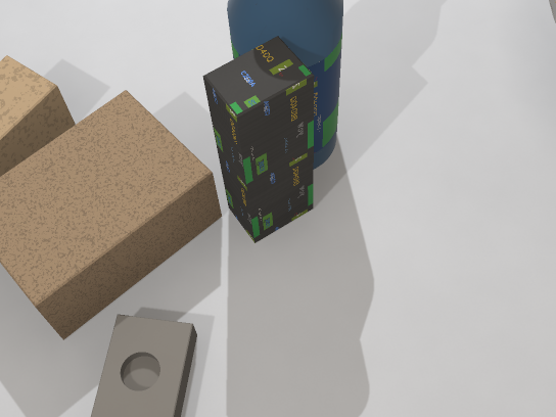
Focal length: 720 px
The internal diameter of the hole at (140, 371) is 18 millimetres.
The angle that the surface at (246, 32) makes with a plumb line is 24 degrees.
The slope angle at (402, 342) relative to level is 0 degrees.
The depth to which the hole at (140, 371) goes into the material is 6 millimetres.
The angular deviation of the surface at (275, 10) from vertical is 25 degrees.
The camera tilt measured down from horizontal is 59 degrees.
